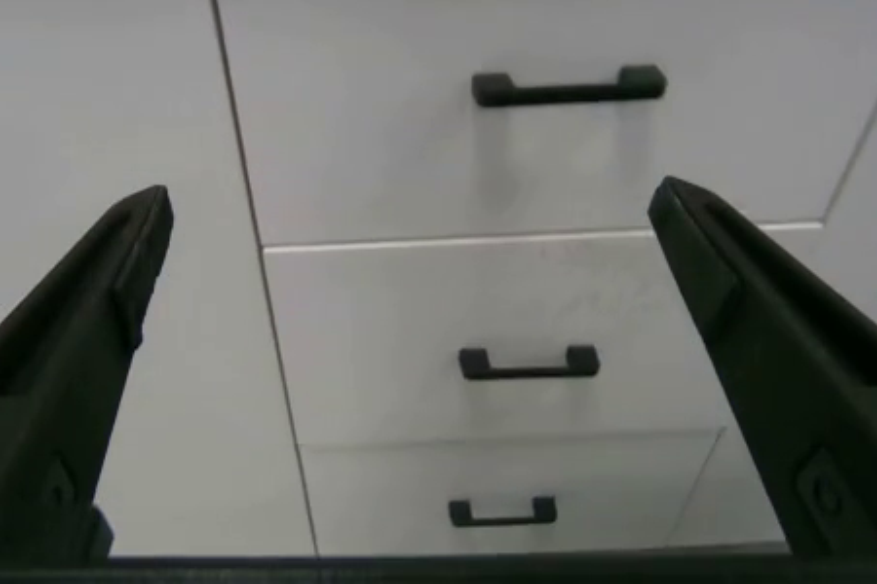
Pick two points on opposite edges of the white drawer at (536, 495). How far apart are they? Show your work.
Actual size ≈ 35.2 cm
Endpoints: (312, 506), (688, 489)
Apparent size = √((688 - 312)² + (506 - 489)²) = 376 px
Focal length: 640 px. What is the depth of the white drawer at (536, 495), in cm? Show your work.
Depth = focal length · actual size / apparent size = 640 · 35.2 / 376 = 59.9 cm
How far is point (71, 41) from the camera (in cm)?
31.5
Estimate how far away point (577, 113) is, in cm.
35.1
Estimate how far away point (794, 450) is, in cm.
8.6
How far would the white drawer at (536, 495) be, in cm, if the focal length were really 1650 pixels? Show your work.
Depth = focal length · actual size / apparent size = 1650 · 35.2 / 376 = 154.5 cm
